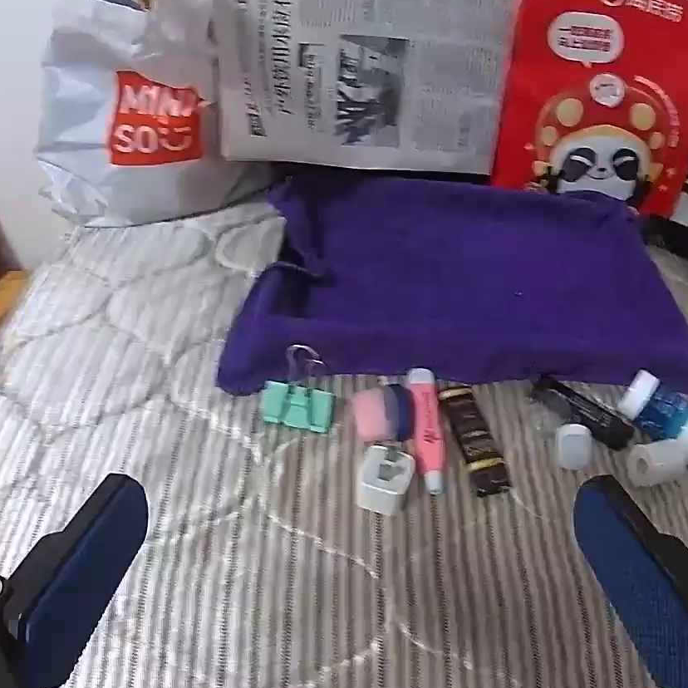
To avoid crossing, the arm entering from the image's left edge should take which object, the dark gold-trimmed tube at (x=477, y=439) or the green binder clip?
the green binder clip
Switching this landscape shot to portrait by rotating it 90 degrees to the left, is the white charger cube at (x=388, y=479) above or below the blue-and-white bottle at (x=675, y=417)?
below
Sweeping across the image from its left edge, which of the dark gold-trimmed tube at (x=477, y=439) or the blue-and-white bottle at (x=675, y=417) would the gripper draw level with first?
the dark gold-trimmed tube
